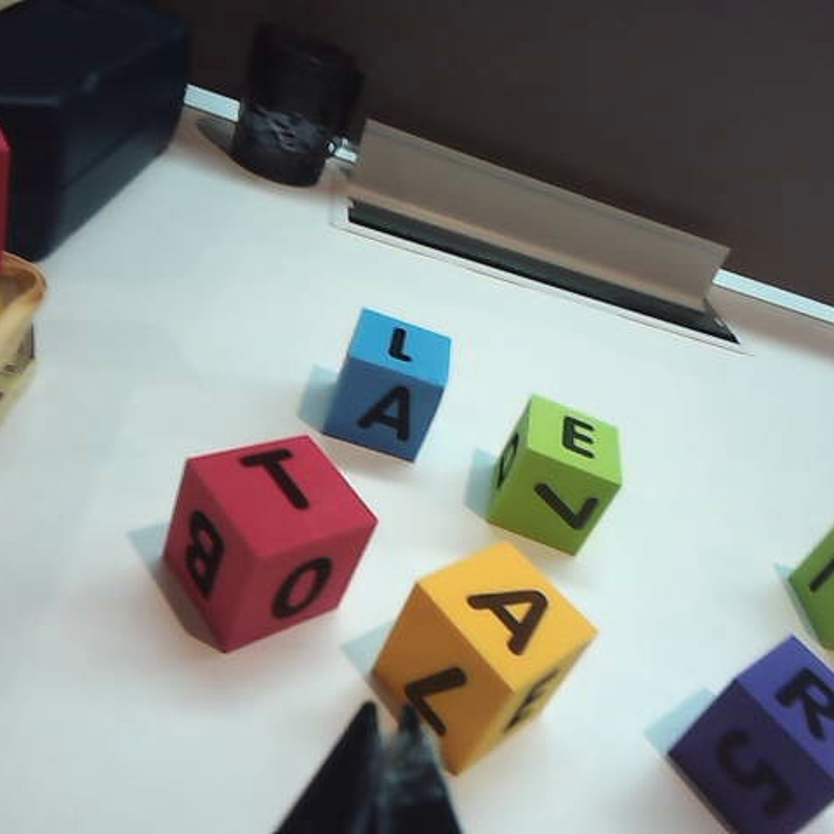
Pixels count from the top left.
Query: If the arms must not cross, with one working from the image's left and the other from its right, which object goes to the left arm, the yellow block at (485, 642) or the red cube at (268, 534)?
Result: the red cube
Query: To push the red cube at (268, 534) closer to the yellow block at (485, 642), which way in the camera image should the gripper shove it, left or right?
Result: right
